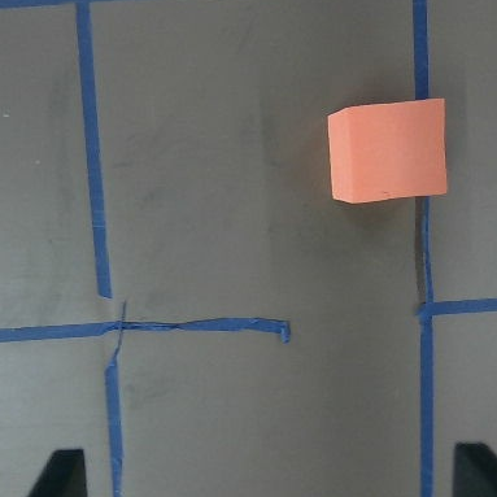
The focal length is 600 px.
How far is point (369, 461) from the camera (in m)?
0.466
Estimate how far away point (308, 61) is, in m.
0.428
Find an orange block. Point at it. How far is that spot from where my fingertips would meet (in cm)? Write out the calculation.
Where the fingertips would meet: pixel (265, 460), depth ≈ 16.0 cm
Orange block: pixel (389, 144), depth ≈ 37.6 cm
Forward = object depth - fingertip depth = 37.6 - 16.0 = 21.6 cm
Right of the fingertips ≈ 9.4 cm
Down from the fingertips ≈ -12.0 cm
Total distance = sqrt(forward^2 + right^2 + down^2) = sqrt(21.6^2 + 9.4^2 + (-12.0)^2) = 26.4 cm
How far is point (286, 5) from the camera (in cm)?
42.2
